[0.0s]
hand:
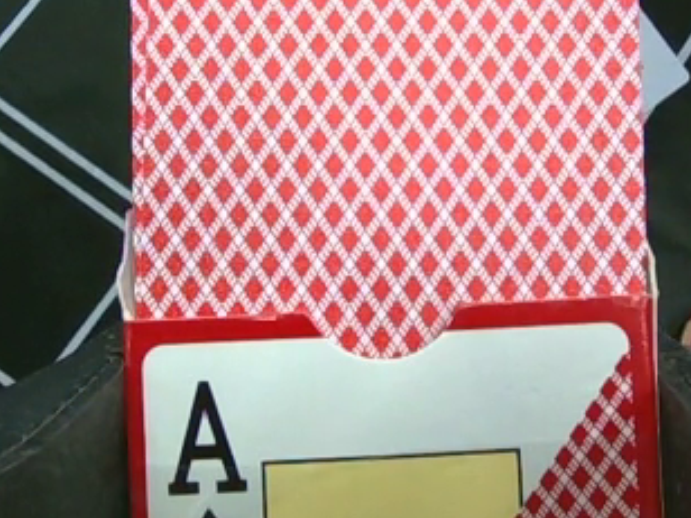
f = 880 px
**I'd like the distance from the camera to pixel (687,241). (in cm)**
approximately 33.8 cm

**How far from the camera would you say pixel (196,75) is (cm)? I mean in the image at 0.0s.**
approximately 11.0 cm

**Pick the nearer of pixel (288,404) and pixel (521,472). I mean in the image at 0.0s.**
pixel (521,472)

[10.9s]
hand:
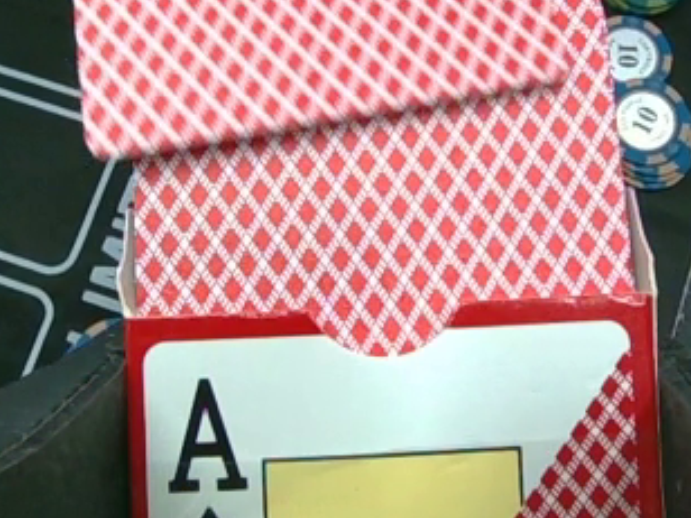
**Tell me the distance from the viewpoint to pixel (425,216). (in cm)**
approximately 11.0 cm

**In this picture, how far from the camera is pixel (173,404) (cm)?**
approximately 10.7 cm

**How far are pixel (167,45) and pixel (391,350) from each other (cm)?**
approximately 4.9 cm

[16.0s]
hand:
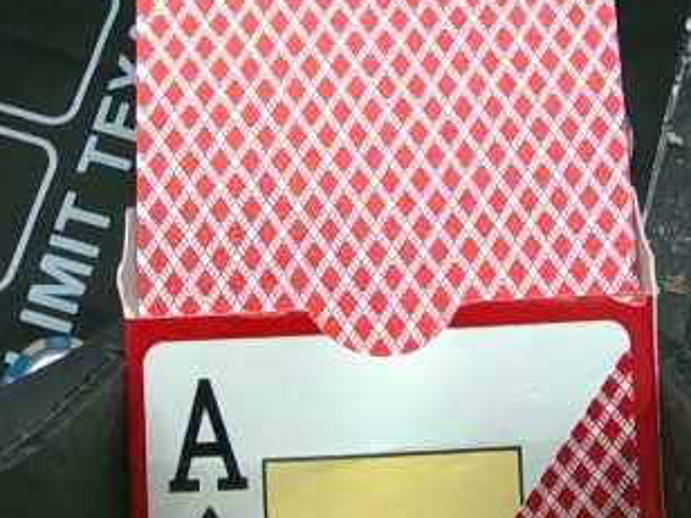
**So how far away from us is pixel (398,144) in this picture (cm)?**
approximately 11.2 cm

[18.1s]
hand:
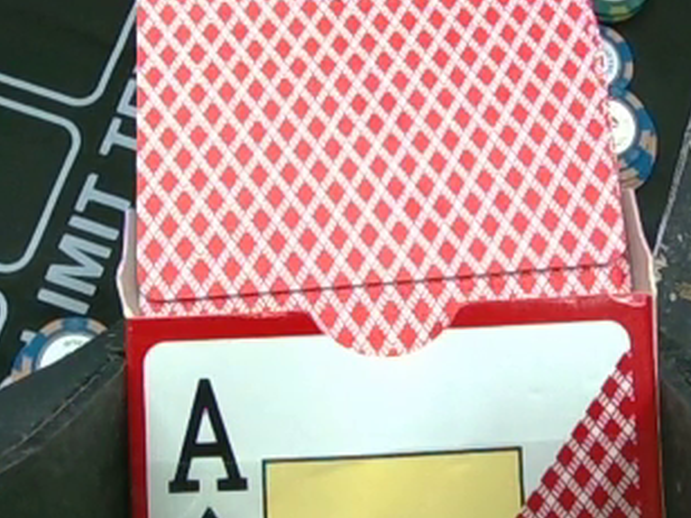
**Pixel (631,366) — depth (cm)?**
approximately 10.4 cm

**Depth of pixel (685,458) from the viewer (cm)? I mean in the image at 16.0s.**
approximately 9.4 cm

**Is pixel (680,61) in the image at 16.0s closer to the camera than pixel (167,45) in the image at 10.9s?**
no

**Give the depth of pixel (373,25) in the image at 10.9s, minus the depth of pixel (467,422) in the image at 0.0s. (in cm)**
2.3 cm

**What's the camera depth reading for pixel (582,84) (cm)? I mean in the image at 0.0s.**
approximately 10.8 cm

